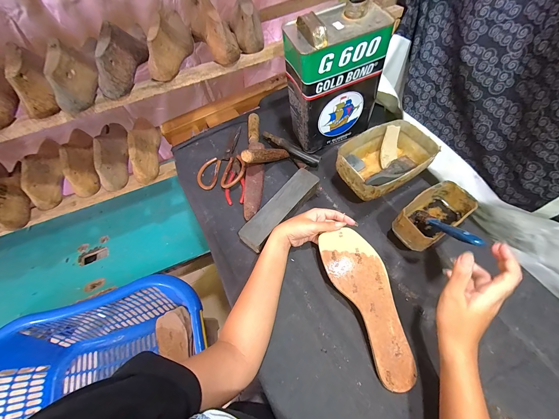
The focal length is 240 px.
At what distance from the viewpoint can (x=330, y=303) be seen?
41.3 cm

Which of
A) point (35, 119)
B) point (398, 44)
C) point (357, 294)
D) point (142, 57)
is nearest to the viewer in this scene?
point (357, 294)

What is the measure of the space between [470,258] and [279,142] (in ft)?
1.463

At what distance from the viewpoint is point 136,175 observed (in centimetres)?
57.2

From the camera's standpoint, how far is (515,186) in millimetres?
493

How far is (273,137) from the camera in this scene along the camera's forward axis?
2.020ft

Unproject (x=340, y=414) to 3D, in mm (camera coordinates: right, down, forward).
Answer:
(85, 286, 339)

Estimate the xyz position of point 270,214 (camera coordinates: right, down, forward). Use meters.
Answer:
(-0.017, 0.010, 0.467)

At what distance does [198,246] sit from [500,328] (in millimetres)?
720

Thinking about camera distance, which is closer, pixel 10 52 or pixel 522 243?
pixel 10 52

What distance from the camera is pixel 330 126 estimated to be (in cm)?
52.3

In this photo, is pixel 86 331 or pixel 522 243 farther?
pixel 86 331

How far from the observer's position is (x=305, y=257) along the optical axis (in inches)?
17.92

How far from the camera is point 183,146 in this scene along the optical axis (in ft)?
2.057

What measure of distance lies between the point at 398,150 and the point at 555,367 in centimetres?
42.8

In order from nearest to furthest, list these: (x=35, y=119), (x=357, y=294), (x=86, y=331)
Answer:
(x=357, y=294) < (x=35, y=119) < (x=86, y=331)

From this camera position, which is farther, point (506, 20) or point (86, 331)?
point (86, 331)

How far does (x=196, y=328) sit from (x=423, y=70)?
86.9cm

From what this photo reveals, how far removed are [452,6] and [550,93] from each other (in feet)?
0.913

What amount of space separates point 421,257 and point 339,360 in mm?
238

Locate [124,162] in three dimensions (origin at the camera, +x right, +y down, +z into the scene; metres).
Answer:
(-0.394, -0.119, 0.618)

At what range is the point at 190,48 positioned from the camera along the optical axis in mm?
520

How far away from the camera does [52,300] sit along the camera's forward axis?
725 millimetres
